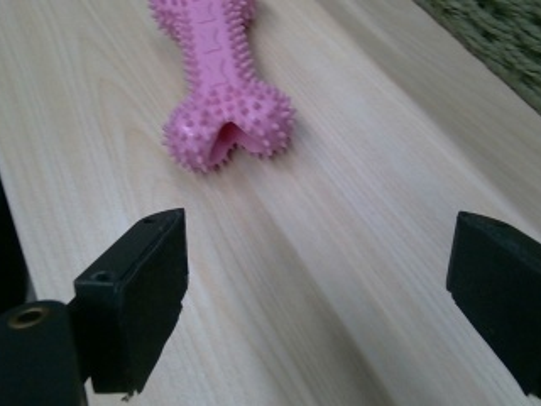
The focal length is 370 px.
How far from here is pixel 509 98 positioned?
17.1cm

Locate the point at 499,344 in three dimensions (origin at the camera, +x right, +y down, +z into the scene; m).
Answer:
(0.050, 0.031, 0.078)

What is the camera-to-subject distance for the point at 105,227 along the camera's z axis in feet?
0.571

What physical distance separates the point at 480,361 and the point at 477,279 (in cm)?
6.7

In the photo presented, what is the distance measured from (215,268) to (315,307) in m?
0.045

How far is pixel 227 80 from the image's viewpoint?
0.163 metres

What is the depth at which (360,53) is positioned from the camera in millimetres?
194

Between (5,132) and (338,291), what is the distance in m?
0.198

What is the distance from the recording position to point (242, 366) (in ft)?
0.466

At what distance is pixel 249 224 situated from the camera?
0.541ft

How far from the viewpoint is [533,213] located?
0.149 m

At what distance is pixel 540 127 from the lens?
16.3 cm

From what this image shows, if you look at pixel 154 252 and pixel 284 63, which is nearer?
pixel 154 252

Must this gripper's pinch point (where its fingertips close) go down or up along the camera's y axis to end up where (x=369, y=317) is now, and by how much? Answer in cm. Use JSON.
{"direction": "down", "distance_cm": 3.8}

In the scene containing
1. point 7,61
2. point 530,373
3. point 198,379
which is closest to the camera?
point 530,373

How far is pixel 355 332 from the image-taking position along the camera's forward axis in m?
0.141

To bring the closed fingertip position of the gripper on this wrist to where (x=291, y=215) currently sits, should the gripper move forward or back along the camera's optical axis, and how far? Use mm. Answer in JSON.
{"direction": "forward", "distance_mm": 51}

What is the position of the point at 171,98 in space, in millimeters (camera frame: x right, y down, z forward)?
(-53, -56, 199)

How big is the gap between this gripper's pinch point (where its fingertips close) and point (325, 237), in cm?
4.7

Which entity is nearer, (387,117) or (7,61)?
(387,117)

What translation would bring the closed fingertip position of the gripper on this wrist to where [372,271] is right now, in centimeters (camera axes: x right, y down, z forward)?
(3.0, 2.2, 3.7)

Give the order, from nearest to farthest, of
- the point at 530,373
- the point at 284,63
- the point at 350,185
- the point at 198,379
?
the point at 530,373 → the point at 198,379 → the point at 350,185 → the point at 284,63

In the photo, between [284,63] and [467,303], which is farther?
[284,63]

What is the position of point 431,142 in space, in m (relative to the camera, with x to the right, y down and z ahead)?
(0.075, -0.028, 0.168)

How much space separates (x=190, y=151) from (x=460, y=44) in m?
0.149

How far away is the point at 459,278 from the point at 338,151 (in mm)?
93

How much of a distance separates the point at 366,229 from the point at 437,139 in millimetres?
56
